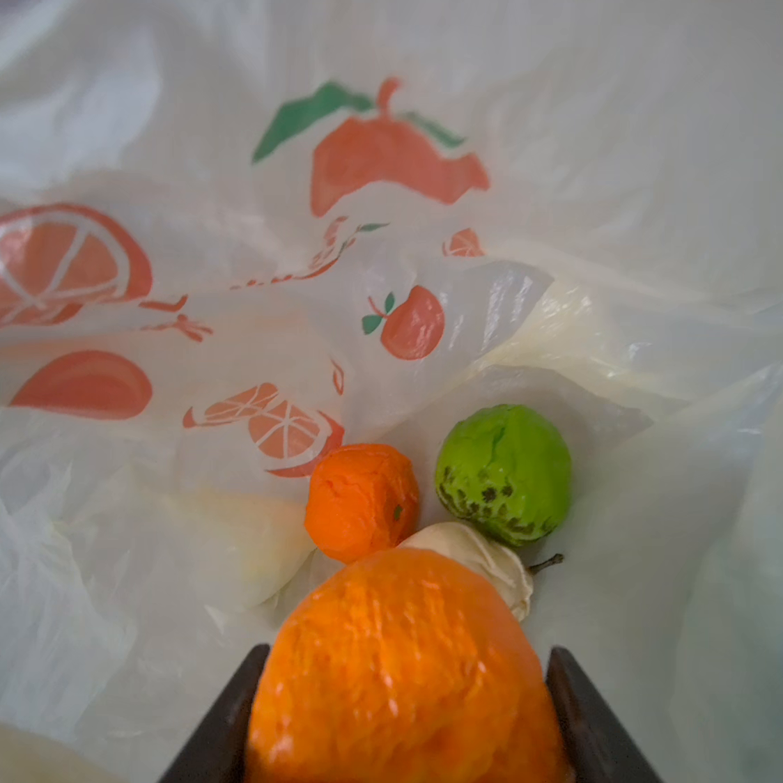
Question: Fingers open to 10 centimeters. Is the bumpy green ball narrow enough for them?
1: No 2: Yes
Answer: 2

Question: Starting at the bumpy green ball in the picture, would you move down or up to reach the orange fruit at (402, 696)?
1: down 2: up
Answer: 1

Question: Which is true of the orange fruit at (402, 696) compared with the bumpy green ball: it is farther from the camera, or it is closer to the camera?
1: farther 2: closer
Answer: 2

